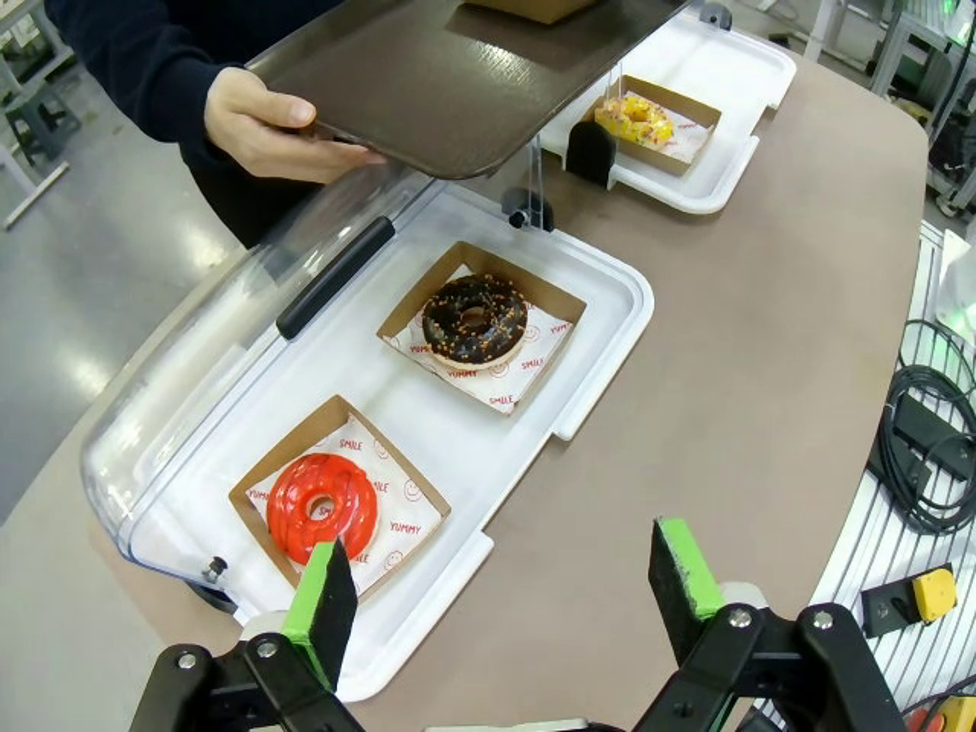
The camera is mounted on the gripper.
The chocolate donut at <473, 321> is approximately 9.1 cm in width.
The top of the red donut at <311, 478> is 4.4 cm above the table.
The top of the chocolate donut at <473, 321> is 3.7 cm above the table.
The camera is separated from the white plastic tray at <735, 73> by 68.9 cm.
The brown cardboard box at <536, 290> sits 50.8 cm from the camera.
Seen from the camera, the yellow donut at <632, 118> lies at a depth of 60.3 cm.
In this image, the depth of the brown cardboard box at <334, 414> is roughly 45.7 cm.
